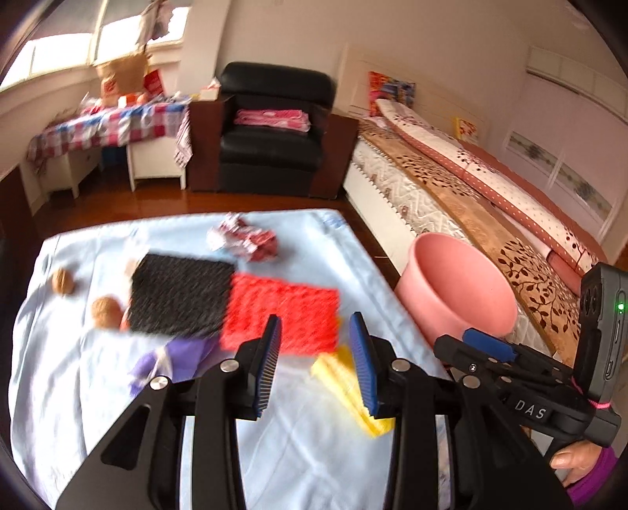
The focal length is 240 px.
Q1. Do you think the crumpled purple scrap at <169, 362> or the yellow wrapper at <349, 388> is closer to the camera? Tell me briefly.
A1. It's the crumpled purple scrap.

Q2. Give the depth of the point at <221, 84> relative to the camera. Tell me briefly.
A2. Depth: 124.0 centimetres.

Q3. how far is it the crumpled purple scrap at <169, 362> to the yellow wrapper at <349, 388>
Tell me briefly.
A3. It's about 15.0 centimetres.

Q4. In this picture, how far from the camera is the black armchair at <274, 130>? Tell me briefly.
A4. Looks like 123.5 centimetres.

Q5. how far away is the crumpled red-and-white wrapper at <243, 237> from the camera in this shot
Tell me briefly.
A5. It's about 28.5 centimetres away.

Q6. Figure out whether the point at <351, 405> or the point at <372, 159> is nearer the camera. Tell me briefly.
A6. The point at <351, 405>, I think.

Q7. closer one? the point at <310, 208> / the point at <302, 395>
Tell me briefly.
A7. That's the point at <302, 395>.

